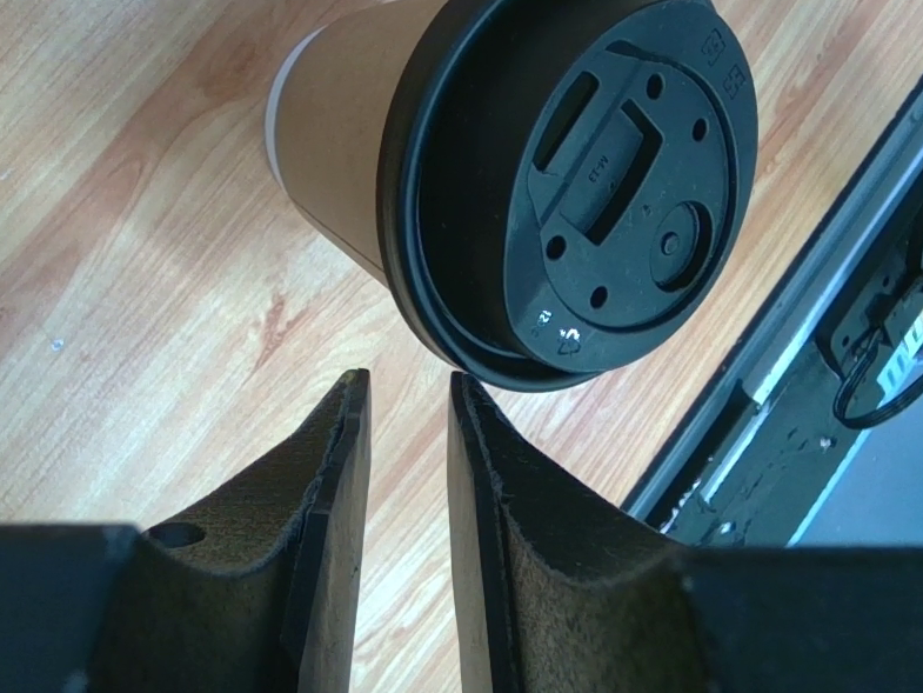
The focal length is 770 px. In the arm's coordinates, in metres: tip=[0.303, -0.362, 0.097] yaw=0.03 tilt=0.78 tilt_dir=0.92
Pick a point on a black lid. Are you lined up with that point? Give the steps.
Black lid: pixel (572, 137)
Where the gripper would land, going straight down: (252, 284)
Gap right in the picture ≈ 0.021 m
Gap up in the picture ≈ 0.050 m
Picture right, in the arm's axes = (cos(yaw), sin(yaw)) = (cos(0.03), sin(0.03)) = (1.000, 0.030)
Picture up, in the arm's axes = (-sin(yaw), cos(yaw)) = (-0.030, 1.000)
Move = gap right · picture right + gap up · picture up = 0.021 · (1.000, 0.030) + 0.050 · (-0.030, 1.000) = (0.019, 0.051) m
New position = tip + move = (0.303, -0.362) + (0.019, 0.051) = (0.322, -0.311) m
Distance to move = √(0.019² + 0.051²) = 0.054 m
Lined up (within 0.02 m)? 0.054 ≥ 0.02, so no
